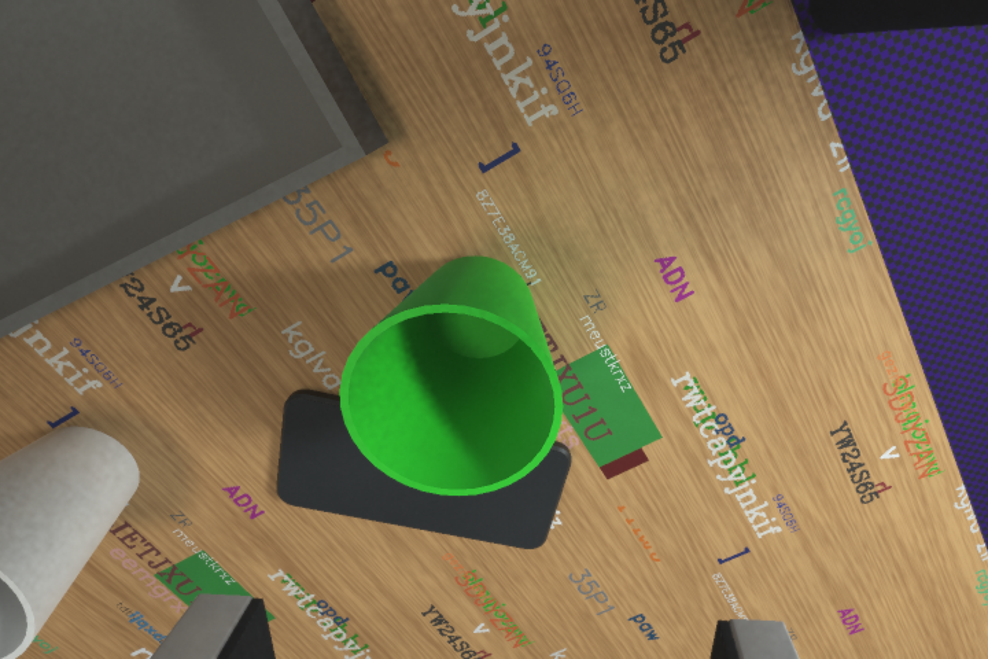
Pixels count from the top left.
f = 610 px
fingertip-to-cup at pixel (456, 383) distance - 186 millimeters.
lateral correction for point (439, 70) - Left.
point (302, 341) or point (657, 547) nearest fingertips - Point (302, 341).
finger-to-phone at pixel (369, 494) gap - 250 millimeters.
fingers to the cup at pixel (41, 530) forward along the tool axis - 128 millimeters.
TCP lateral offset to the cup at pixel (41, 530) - Left: 219 millimeters.
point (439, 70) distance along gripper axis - 203 millimeters.
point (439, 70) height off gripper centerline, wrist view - Up: 93 millimeters.
